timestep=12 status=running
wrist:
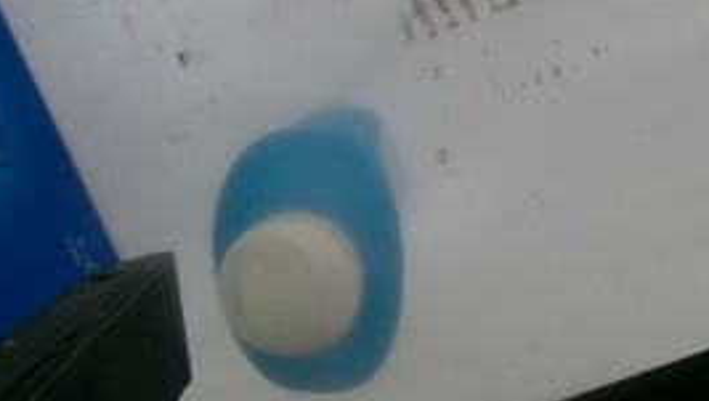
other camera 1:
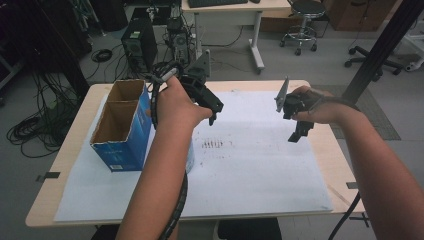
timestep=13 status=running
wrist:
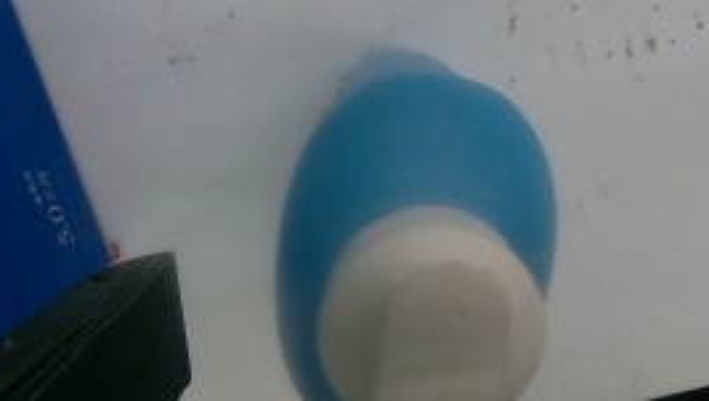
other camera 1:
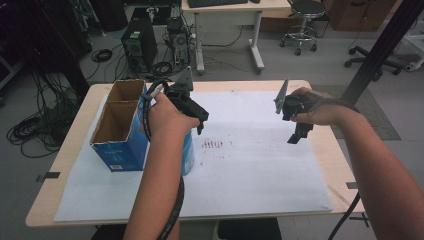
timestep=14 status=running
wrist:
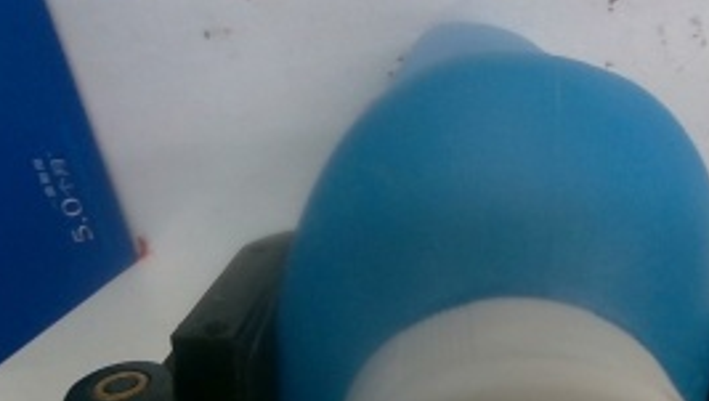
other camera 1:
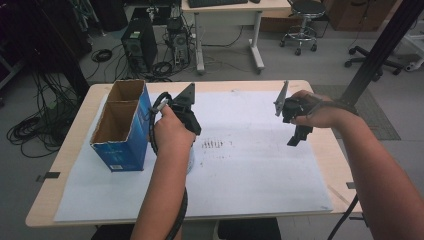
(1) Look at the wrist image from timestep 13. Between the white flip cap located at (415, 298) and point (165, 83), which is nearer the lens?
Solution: The white flip cap located at (415, 298).
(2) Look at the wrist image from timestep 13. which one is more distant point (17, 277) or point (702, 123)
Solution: Point (702, 123).
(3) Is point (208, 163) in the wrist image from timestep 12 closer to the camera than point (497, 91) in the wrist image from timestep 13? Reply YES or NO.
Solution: NO.
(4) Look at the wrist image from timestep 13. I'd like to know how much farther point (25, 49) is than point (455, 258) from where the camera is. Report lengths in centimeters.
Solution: 17.7 centimeters.
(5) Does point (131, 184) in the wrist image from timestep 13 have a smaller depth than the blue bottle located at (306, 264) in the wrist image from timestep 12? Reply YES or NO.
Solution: NO.
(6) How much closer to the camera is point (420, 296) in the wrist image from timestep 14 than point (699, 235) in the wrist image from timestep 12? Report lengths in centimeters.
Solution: 23.8 centimeters.
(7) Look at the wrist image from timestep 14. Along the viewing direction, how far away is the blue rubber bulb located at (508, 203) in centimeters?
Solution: 6.9 centimeters.
